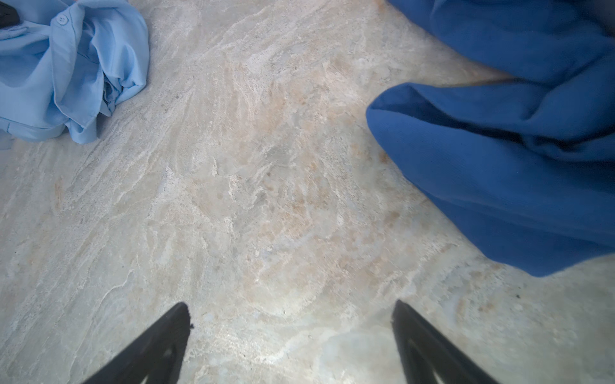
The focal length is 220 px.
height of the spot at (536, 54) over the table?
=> The spot at (536, 54) is 0.049 metres above the table.
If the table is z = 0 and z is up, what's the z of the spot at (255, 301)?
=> The spot at (255, 301) is 0.000 metres above the table.
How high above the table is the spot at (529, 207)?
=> Measured up from the table, the spot at (529, 207) is at 0.070 metres.
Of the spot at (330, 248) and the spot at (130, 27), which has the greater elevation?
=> The one that's higher is the spot at (130, 27).
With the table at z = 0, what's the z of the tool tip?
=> The fingertips are 0.138 metres off the table.
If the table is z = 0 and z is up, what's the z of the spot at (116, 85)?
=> Measured up from the table, the spot at (116, 85) is at 0.022 metres.
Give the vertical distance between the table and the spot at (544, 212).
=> The spot at (544, 212) is 0.069 metres above the table.
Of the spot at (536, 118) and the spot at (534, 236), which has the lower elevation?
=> The one that's lower is the spot at (534, 236).
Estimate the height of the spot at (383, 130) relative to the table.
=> The spot at (383, 130) is 0.046 metres above the table.
